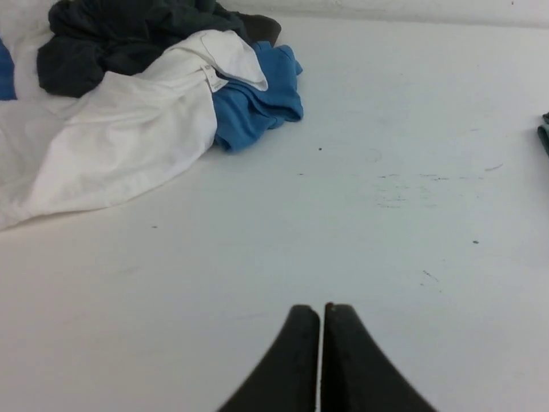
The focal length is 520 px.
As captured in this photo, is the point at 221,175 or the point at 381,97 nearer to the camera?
the point at 221,175

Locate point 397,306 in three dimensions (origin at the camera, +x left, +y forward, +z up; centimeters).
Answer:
(-9.0, 37.3, -7.4)

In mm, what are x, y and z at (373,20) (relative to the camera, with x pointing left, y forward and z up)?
(-145, 753, 272)

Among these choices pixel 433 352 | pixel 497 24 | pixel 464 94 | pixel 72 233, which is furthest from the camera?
pixel 497 24

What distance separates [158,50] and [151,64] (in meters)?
0.06

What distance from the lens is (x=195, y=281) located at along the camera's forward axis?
38.8cm

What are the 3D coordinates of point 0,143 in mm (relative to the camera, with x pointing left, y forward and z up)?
(243, 481, 55)

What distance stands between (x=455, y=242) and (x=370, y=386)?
0.37 metres

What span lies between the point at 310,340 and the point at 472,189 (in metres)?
0.42

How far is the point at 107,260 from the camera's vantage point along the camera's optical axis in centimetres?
40.0

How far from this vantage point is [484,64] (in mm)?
668

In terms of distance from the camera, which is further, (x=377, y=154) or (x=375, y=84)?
(x=375, y=84)

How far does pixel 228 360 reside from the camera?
1.117 feet

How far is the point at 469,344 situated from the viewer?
350mm

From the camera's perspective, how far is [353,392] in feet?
0.25

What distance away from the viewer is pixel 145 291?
0.38 meters

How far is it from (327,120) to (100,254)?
0.27 metres

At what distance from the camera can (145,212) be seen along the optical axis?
44.0cm

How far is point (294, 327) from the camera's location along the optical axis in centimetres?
9.9

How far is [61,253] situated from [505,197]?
38.3 centimetres

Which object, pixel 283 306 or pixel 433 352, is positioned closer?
pixel 433 352

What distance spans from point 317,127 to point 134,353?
0.988ft

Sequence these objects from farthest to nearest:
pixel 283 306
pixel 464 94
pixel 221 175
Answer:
pixel 464 94, pixel 221 175, pixel 283 306
